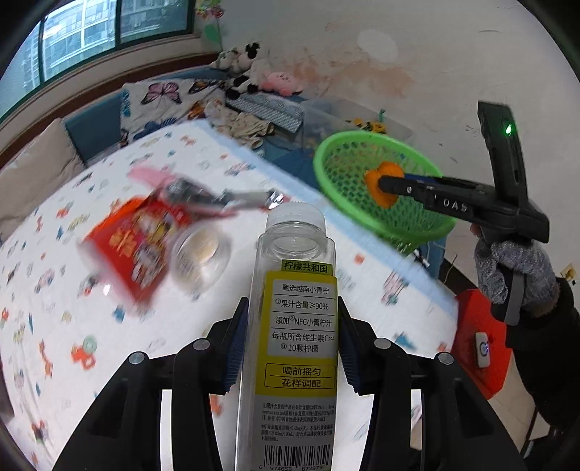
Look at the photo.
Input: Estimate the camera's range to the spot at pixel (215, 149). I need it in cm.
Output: About 37.4 cm.
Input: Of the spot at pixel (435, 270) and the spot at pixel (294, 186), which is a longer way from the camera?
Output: The spot at pixel (435, 270), I'd say.
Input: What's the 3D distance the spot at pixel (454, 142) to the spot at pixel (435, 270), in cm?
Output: About 53.9 cm, straight-line.
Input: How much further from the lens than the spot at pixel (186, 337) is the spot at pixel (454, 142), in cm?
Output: 47.5 cm.
